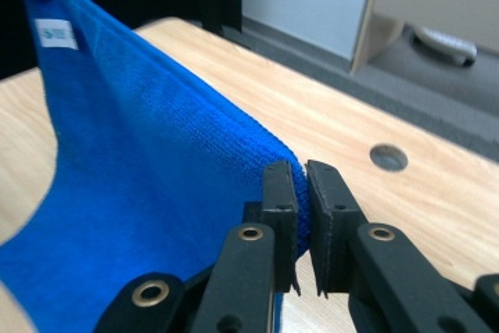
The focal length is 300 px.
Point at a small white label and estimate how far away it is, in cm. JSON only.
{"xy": [56, 33], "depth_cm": 22.0}
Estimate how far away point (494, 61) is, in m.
1.714
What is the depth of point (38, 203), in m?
0.334
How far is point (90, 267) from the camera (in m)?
0.285
